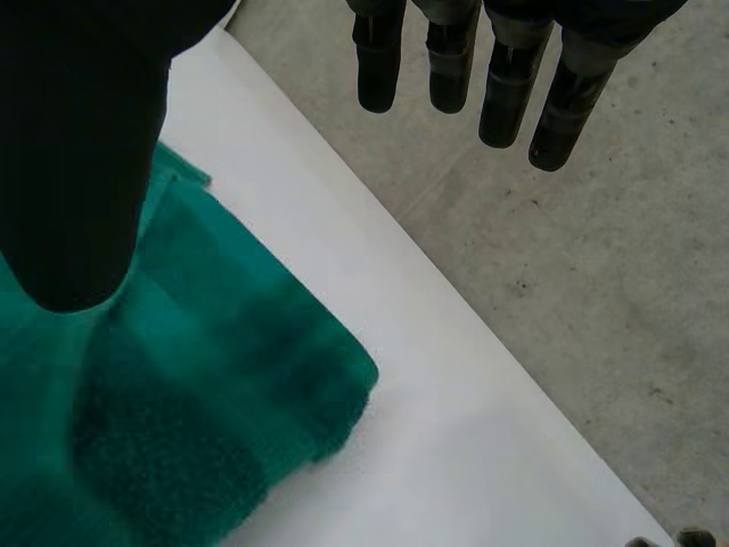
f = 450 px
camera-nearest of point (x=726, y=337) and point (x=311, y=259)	point (x=311, y=259)
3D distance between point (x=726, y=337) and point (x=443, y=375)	36.0 centimetres
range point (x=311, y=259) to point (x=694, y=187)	46.9 centimetres
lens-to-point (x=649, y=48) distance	55.4 centimetres
